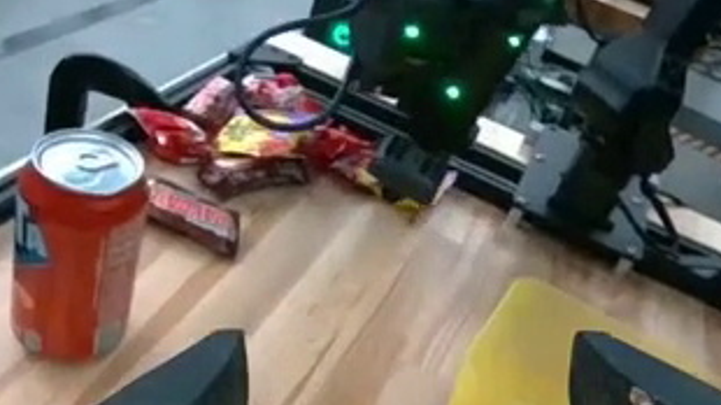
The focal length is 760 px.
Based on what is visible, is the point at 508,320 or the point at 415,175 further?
the point at 415,175

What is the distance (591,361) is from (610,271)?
0.627 meters

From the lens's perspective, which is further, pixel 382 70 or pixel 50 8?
pixel 50 8

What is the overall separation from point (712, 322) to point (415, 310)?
29.7 centimetres

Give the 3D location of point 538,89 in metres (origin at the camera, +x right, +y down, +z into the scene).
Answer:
(0.673, -0.424, 2.891)

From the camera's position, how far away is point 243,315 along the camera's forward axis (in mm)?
500

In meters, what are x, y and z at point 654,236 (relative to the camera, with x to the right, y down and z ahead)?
(0.281, 0.033, 0.723)

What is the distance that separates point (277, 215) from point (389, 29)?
18.2 cm

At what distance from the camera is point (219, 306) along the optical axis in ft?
1.647

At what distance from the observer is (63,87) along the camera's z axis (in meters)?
0.644

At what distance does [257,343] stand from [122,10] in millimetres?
2782

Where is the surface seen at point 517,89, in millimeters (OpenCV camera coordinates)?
(598, -427, 2909)

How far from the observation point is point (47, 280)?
1.264ft

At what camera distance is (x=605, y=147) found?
2.190 ft

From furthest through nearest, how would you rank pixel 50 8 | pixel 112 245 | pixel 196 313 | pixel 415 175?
pixel 50 8 > pixel 415 175 > pixel 196 313 > pixel 112 245

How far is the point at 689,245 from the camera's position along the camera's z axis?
734mm

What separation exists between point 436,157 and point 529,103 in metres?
2.418

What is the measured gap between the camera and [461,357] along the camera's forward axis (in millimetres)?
531

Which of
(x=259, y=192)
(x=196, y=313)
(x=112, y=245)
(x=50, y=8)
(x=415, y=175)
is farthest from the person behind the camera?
(x=50, y=8)

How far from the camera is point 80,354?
41.9cm

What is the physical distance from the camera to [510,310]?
19.85 inches

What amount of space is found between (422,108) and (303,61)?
27.9 cm

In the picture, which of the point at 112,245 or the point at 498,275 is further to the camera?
the point at 498,275
